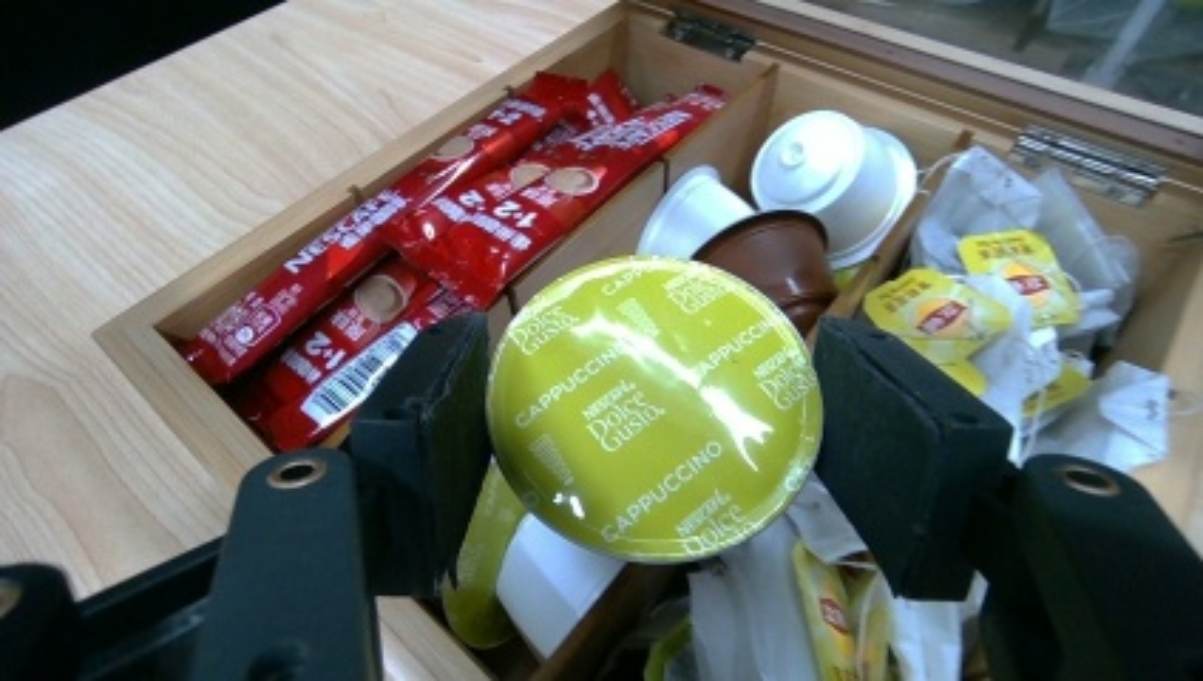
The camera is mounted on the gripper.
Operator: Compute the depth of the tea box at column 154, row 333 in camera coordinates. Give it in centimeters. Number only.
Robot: 16.1
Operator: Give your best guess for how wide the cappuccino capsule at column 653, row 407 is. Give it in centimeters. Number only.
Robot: 4.7
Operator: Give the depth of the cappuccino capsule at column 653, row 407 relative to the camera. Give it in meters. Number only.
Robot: 0.084
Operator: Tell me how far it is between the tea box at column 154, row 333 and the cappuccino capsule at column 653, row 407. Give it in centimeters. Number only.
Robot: 14.6
